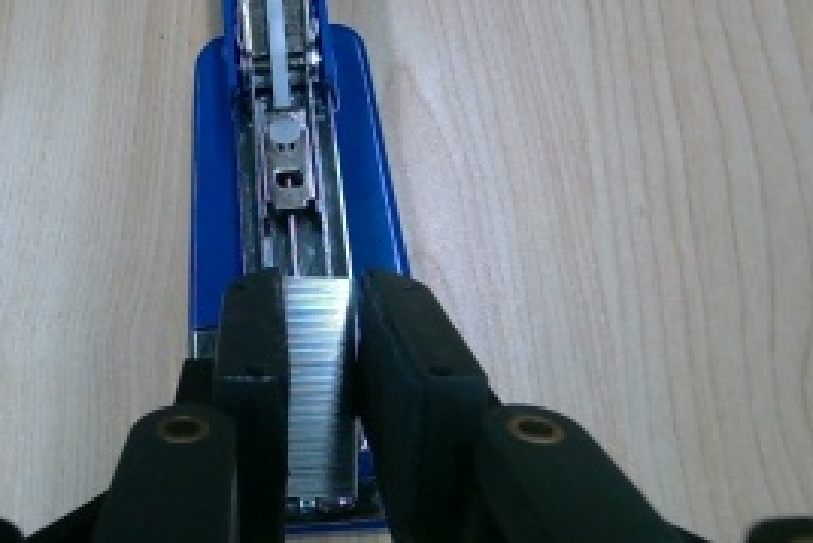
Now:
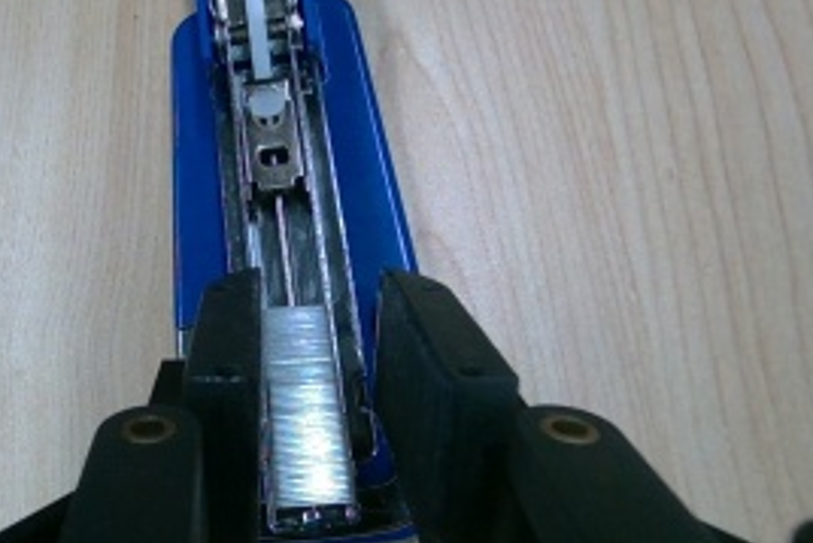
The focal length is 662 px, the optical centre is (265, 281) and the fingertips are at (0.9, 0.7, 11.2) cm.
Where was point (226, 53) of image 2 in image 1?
[249, 81]
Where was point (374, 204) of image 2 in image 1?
[375, 225]
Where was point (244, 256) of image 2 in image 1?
[259, 266]
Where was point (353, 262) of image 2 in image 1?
[355, 277]
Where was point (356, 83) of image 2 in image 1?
[363, 111]
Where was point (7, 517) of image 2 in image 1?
[28, 499]
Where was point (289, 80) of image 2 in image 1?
[306, 110]
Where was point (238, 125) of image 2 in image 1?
[257, 149]
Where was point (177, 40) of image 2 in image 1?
[201, 63]
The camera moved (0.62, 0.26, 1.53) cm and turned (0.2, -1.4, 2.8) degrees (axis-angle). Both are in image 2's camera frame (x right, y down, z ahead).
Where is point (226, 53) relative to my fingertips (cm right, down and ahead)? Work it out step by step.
In image 1: (249, 81)
Lens distortion: small
With the camera's turn undone = (249, 81) rotated by (-0.2, 1.4, -2.8) degrees = (256, 84)
Disparity in y = 84 − 53 = 31 px
Pixels from centre = 84 − 281 = -197 px
Depth = (focal length × move down − pixels from centre × move ahead) ÷ disparity = (662 × 0.26 − (-197) × 1.53) ÷ 31 = (172.12 − (-301.41)) ÷ 31 = 473.53 ÷ 31 = 15.3 cm
Right of the camera = (x − centre x) × depth ÷ focal length = (226 − 265) × 15.3 ÷ 662 = -0.9 cm
Down from the camera = (y − centre y) × depth ÷ focal length = (53 − 281) × 15.3 ÷ 662 = -5.3 cm
From the fingertips = (right, down, depth) − fingertips = (-0.9, -5.3, 15.3) − (0.9, 0.7, 11.2) = (-1.8, -6.0, 4.1) cm
Would the fingertips close on that exact spot? no
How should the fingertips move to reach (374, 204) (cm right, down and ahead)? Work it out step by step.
In image 1: (375, 225)
Lens distortion: small
With the camera's turn undone = (375, 225) rotated by (-0.2, 1.4, -2.8) degrees = (389, 221)
Disparity in y = 221 − 204 = 17 px
Pixels from centre = 221 − 281 = -60 px
Depth = (focal length × move down − pixels from centre × move ahead) ÷ disparity = (662 × 0.26 − (-60) × 1.53) ÷ 17 = (172.12 − (-91.8)) ÷ 17 = 263.92 ÷ 17 = 15.5 cm
Right of the camera = (x − centre x) × depth ÷ focal length = (374 − 265) × 15.5 ÷ 662 = 2.6 cm
Down from the camera = (y − centre y) × depth ÷ focal length = (204 − 281) × 15.5 ÷ 662 = -1.8 cm
From the fingertips = (right, down, depth) − fingertips = (2.6, -1.8, 15.5) − (0.9, 0.7, 11.2) = (1.7, -2.5, 4.3) cm
Would the fingertips close on that exact spot? no
